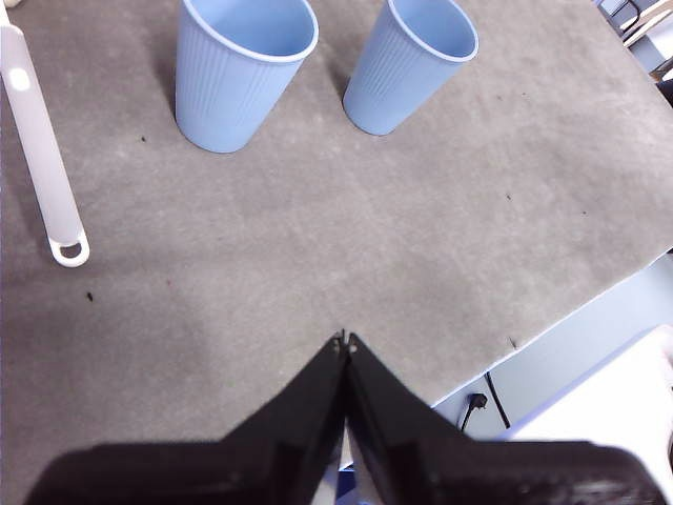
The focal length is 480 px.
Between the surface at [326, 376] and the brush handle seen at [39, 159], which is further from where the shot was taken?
The brush handle seen at [39, 159].
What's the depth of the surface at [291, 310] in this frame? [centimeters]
32.6 centimeters.
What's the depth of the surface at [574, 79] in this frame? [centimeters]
68.2 centimeters.
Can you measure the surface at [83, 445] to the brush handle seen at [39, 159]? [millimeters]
163 millimeters.
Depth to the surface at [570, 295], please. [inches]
18.4 inches.
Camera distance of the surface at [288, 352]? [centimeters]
31.2 centimeters.
